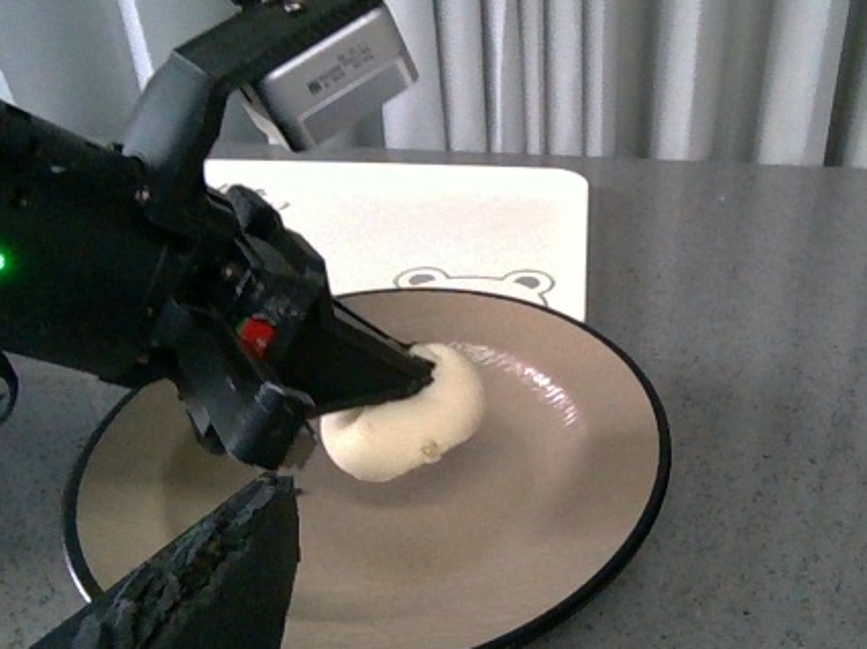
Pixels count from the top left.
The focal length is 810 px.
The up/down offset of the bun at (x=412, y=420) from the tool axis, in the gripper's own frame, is 11 cm down.
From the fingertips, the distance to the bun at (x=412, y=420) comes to 21 cm.
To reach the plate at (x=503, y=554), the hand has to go left.
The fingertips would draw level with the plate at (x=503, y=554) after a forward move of 13 cm.
